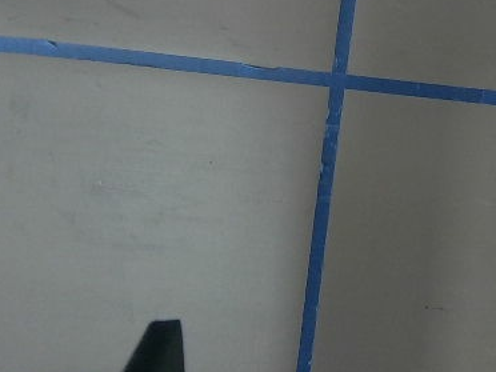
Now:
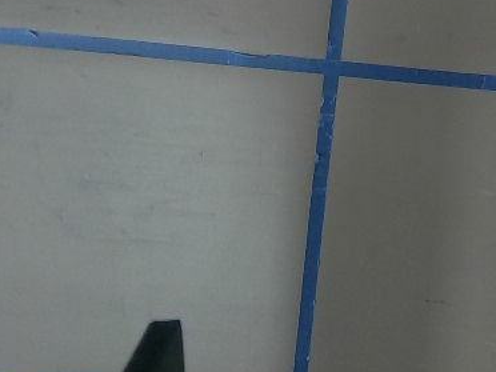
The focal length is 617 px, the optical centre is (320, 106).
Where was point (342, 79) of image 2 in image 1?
[347, 91]
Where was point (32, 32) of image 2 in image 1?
[51, 43]
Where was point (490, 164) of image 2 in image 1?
[488, 175]
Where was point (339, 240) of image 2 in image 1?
[342, 247]
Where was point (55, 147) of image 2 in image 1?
[69, 153]
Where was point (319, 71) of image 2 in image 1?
[325, 84]
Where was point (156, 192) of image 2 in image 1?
[166, 198]
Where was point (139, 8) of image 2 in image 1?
[154, 21]
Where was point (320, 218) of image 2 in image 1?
[324, 225]
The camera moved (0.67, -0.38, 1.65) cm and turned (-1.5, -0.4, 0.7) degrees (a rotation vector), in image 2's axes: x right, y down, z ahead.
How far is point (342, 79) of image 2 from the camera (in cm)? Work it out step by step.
Match in image 1: (347, 91)
Lens distortion: small
Corrected for the turn = (347, 91) rotated by (1.5, 0.4, -0.7) degrees = (351, 74)
Disparity in x = 351 - 342 = 9 px, too small to triangulate
Depth by eye ≈ 39.6 cm
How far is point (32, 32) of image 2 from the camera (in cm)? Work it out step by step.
Match in image 1: (51, 43)
Lens distortion: small
Corrected for the turn = (51, 43) rotated by (1.5, 0.4, -0.7) degrees = (54, 30)
Disparity in x = 54 - 32 = 22 px
Pixels from centre = 54 - 320 = -266 px
Depth = (focal length * move right - pixels from centre * move ahead) / disparity = (617 * 0.67 - (-266) * 1.65) / 22 = (413.39 - (-438.9)) / 22 = 852.29 / 22 = 38.7 cm
